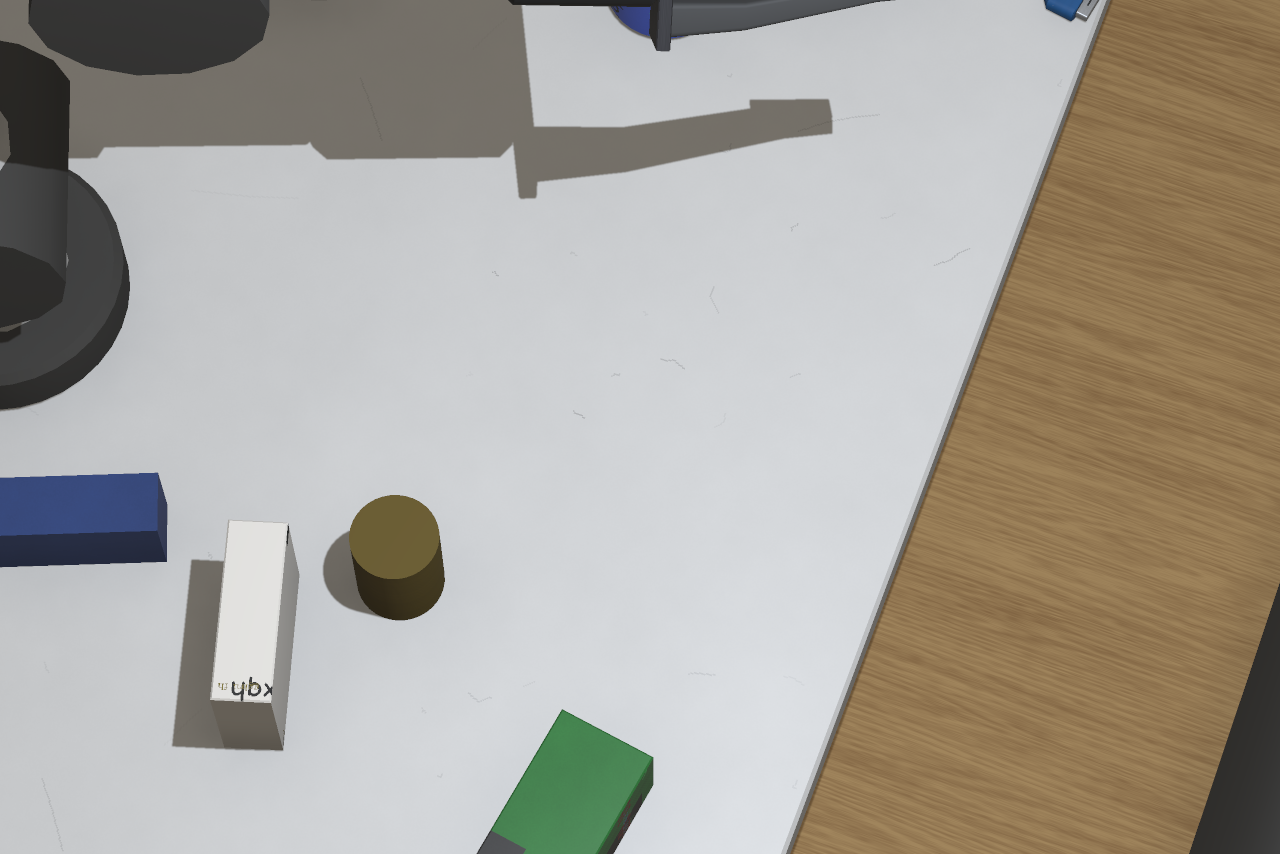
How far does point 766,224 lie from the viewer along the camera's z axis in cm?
194.0

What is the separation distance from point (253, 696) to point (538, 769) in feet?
0.43

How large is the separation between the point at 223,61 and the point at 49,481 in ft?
1.03

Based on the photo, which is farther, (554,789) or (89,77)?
(89,77)

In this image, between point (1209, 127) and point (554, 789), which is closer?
point (554, 789)

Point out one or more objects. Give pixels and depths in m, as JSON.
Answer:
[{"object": "box", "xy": [255, 635], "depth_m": 1.786}]

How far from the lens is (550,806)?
5.847 feet

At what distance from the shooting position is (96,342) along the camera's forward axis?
6.200 feet

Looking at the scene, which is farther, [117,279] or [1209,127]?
[1209,127]

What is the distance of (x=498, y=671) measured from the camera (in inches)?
72.87

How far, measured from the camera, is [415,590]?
1.83 meters

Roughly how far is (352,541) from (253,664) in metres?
0.08

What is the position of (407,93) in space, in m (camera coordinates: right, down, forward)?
(-0.114, -0.164, 1.969)

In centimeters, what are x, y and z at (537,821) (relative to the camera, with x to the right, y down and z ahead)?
(-4.6, 17.5, 177.9)

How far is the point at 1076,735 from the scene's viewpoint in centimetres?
248.9

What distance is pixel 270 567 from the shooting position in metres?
1.80

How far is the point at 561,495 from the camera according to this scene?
1.89 metres

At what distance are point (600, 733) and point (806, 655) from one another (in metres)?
0.12
